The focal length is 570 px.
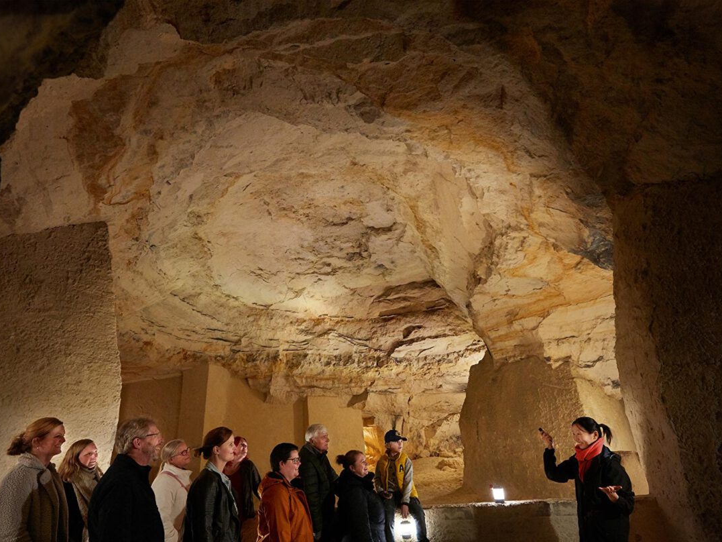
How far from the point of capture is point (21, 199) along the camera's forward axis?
3131 millimetres

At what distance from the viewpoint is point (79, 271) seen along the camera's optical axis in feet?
11.0

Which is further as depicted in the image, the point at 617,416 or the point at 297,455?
the point at 617,416

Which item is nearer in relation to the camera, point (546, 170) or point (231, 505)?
point (231, 505)

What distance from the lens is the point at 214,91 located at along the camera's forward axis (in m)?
3.23

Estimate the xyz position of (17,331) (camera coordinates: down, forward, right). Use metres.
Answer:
(0.32, 3.00, -1.82)

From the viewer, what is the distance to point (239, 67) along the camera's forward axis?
3.08m

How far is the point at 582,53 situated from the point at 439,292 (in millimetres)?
4187

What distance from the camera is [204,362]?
7.20 m

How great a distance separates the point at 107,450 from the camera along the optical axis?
314 centimetres

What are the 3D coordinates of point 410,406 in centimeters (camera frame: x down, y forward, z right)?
(226, 959, 82)

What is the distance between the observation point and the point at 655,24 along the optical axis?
263cm

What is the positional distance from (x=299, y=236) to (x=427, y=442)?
6.00 m

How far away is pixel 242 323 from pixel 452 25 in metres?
4.97

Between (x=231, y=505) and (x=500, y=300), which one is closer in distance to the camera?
(x=231, y=505)

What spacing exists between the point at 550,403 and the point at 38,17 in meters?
5.16

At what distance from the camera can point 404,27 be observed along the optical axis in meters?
2.77

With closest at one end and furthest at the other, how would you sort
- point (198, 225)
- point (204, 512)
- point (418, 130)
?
point (204, 512)
point (418, 130)
point (198, 225)

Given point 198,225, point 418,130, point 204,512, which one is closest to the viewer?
point 204,512

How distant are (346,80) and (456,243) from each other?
7.39 ft

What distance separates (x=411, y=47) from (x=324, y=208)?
247 cm

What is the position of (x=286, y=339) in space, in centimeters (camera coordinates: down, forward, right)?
(89, 740, -96)

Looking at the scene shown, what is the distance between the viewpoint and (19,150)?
2940 mm
